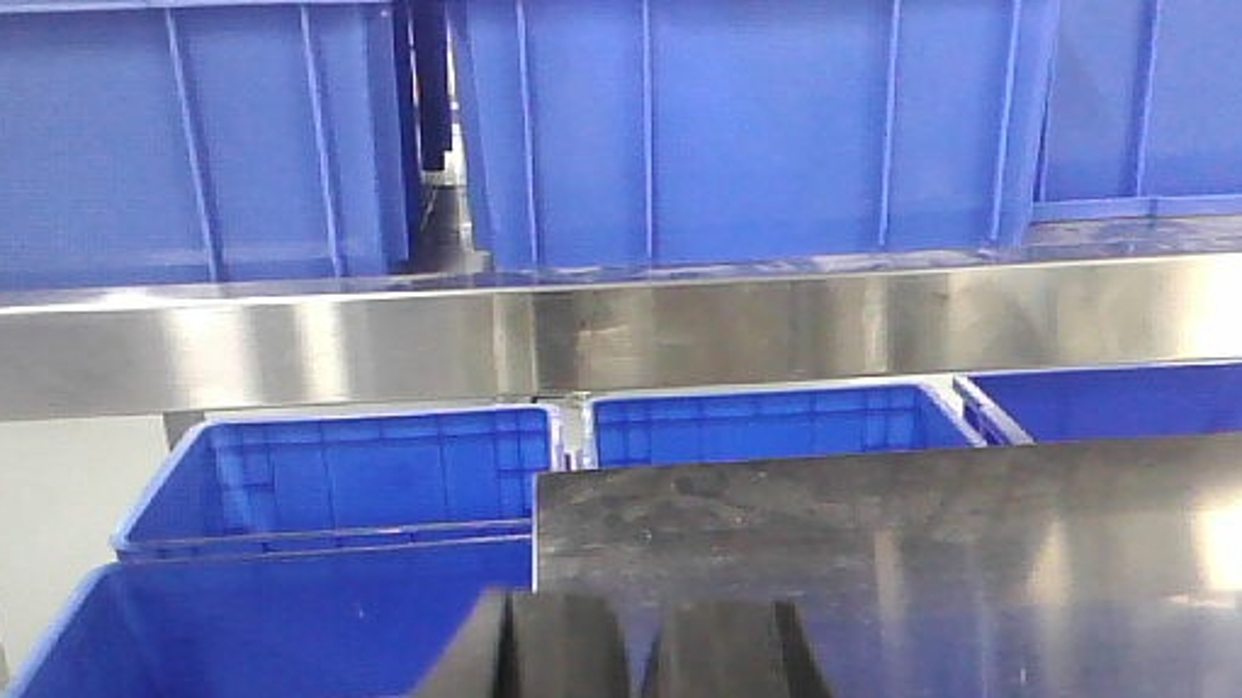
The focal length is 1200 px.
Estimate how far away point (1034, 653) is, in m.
0.472
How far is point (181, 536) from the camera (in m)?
1.266
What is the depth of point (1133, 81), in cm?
76.7
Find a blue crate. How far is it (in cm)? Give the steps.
Pixel: (667, 108)
Opposite edges: (462, 117), (1043, 94)
Size in pixels = sqrt((1043 - 462)**2 + (117 - 94)**2) = 581 px
Real size ~ 32.0 cm
Distance = focal length * real size / size in pixels = 1200 * 32.0 / 581 = 66.1 cm
